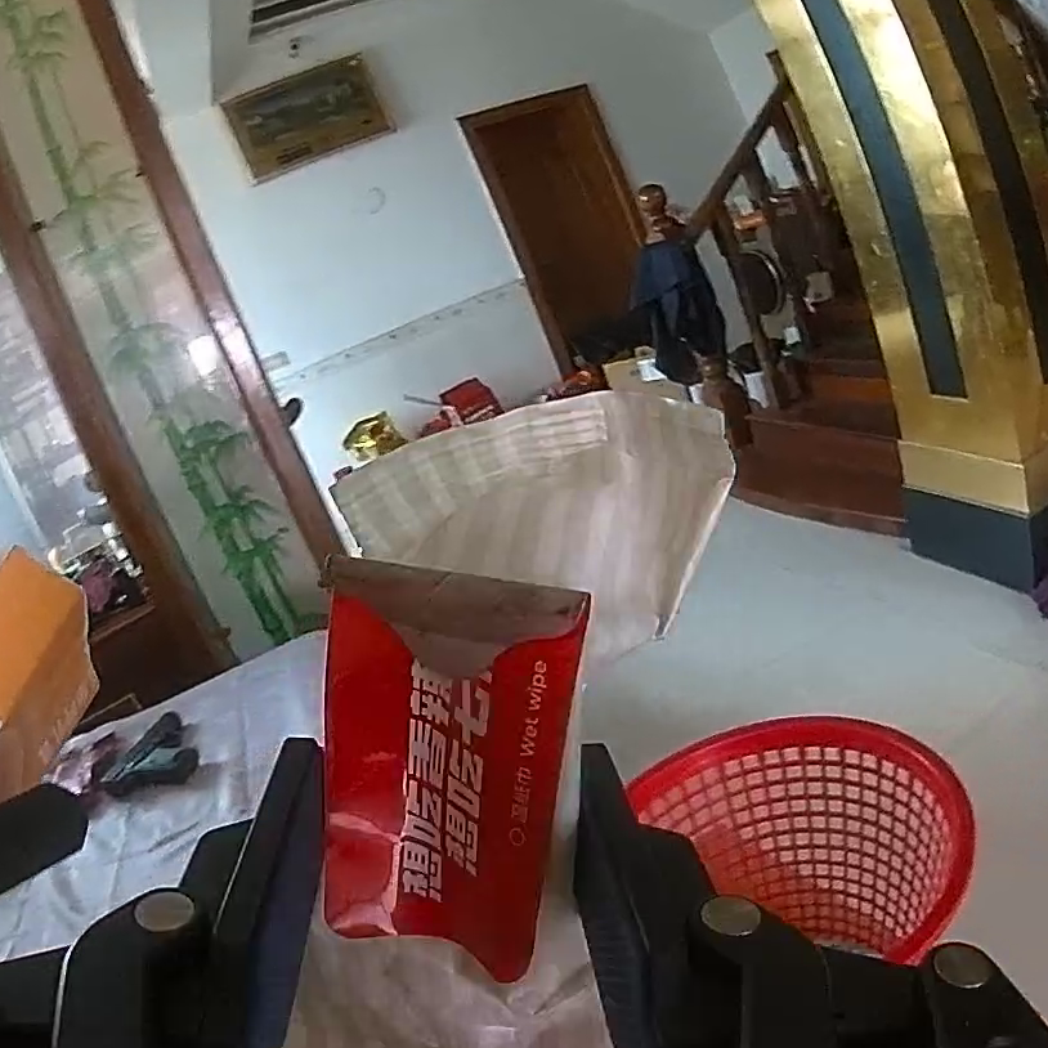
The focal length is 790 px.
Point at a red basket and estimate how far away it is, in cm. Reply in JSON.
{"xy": [842, 825], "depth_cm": 40.1}
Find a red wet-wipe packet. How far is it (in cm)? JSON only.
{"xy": [449, 675], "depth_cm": 10.7}
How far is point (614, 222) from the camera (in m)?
4.771
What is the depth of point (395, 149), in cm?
433.9
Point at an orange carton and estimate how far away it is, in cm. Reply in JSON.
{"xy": [13, 680], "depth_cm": 17.7}
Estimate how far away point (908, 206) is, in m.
1.424
